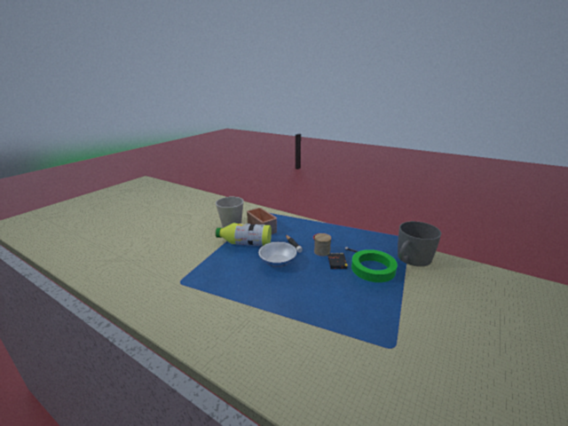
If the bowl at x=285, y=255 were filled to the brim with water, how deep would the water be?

Roughly 2.7 cm

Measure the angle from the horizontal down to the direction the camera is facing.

Roughly 25 deg

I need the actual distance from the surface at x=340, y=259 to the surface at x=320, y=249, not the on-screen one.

Roughly 5.9 cm

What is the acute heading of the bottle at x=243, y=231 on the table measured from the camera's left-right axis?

Roughly 9 deg

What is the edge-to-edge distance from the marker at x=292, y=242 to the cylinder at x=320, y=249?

Roughly 3.3 cm

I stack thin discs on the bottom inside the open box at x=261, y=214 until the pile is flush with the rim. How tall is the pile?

Roughly 4.4 cm

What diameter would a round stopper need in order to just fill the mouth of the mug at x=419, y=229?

Roughly 9.4 cm

